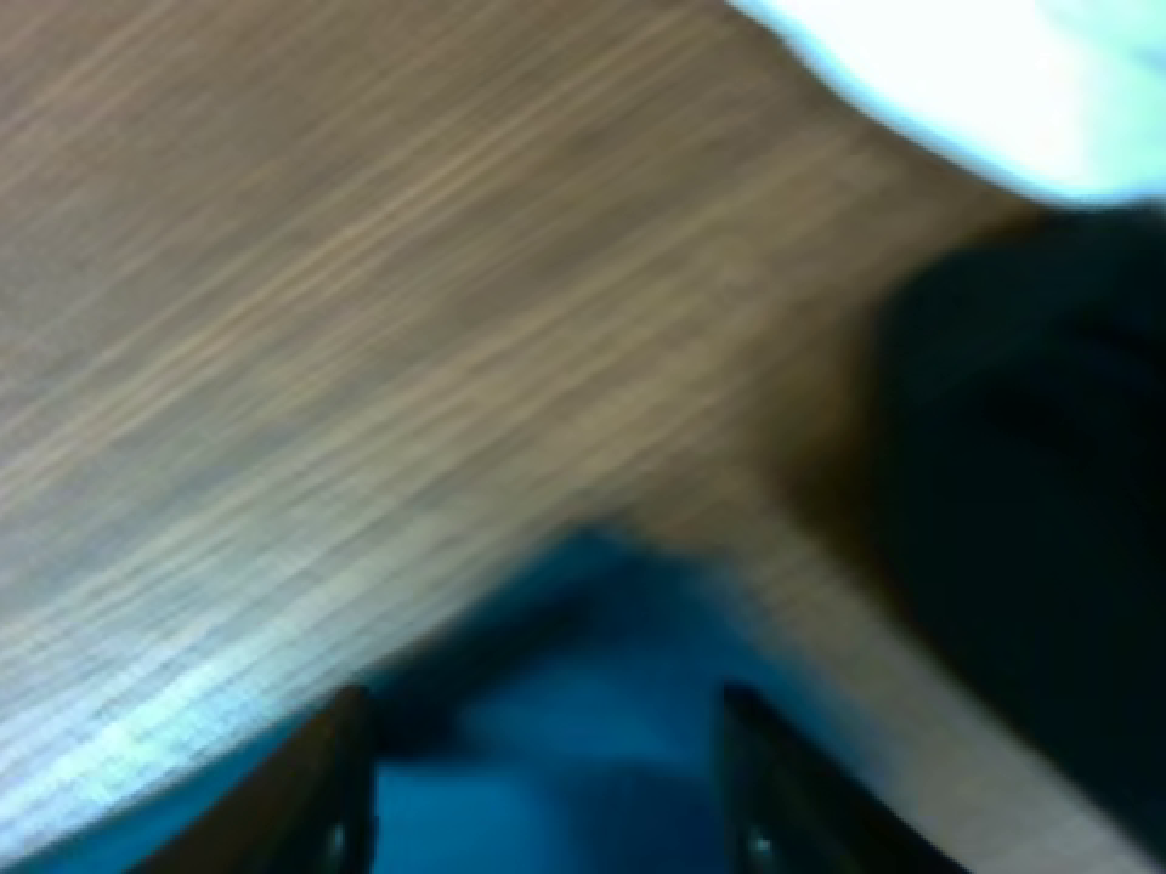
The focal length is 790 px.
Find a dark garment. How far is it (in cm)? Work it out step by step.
Location: (1111, 464)
Edges: (1110, 214), (1110, 809)
Span in pixels = 809 - 214 = 595 px
Physical span ≈ 7.3 cm
Depth = focal length × physical span / span in pixels = 790 × 7.3 / 595 = 9.7 cm
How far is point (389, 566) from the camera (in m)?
0.115
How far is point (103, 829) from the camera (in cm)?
12.3
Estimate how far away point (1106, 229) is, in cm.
9.7
